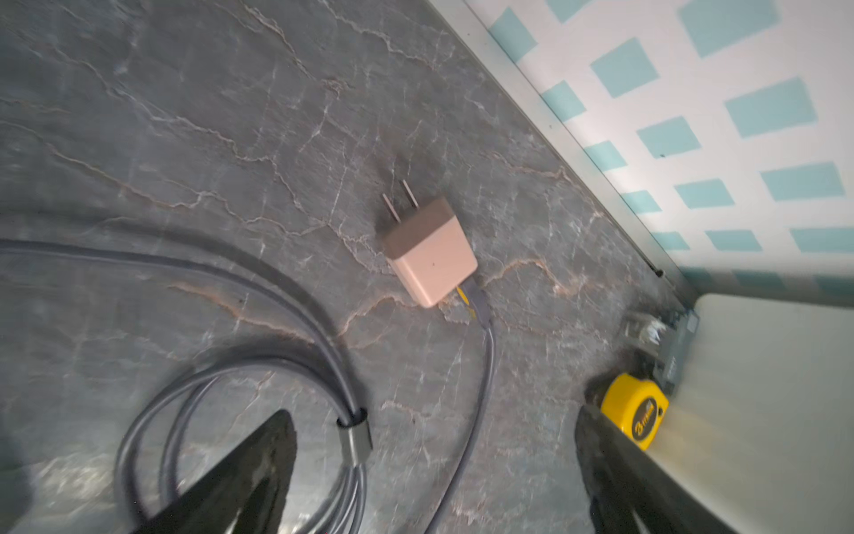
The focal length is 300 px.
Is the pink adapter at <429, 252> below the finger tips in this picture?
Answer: No
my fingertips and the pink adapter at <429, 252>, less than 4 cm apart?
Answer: No
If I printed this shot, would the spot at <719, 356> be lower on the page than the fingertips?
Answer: No
